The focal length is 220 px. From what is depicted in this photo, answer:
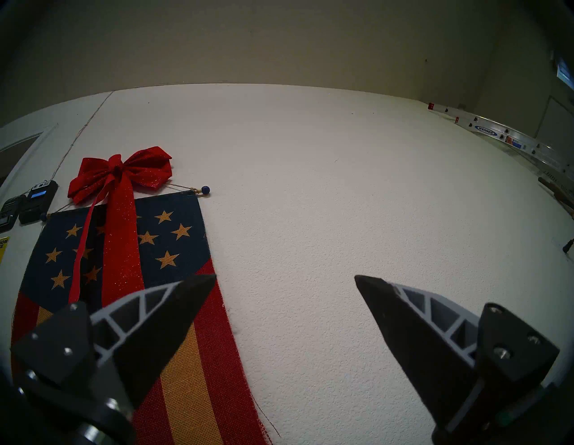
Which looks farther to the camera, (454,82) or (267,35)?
(454,82)

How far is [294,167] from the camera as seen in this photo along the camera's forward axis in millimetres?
643

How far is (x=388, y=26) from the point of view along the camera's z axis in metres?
1.61

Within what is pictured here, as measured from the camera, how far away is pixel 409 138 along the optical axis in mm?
1063

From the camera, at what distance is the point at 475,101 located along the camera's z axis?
9.153 ft

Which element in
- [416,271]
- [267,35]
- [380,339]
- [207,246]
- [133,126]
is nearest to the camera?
[380,339]

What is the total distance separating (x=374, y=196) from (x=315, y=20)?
1653mm

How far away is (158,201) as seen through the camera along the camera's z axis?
443 millimetres

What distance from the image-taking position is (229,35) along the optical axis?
1.29 metres

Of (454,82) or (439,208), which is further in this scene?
(454,82)

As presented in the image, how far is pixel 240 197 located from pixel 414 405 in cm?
48.2

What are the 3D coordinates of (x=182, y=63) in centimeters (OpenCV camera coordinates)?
(-68.4, -104.8, 128.2)

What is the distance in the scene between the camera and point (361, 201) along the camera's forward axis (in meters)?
0.56

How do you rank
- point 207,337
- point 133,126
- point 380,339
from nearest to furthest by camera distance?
point 207,337 → point 380,339 → point 133,126

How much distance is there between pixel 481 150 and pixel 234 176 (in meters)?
1.64

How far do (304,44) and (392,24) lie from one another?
92.3 cm

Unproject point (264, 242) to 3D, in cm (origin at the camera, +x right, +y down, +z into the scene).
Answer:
(-3.9, 4.0, 40.9)

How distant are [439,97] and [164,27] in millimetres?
3072

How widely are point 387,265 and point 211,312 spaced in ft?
1.05

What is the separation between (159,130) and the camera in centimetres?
73.8

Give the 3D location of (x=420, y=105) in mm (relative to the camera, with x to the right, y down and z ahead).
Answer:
(1477, -1262, 2160)

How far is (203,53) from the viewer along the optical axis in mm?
1299

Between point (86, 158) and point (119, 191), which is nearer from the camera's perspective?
point (119, 191)
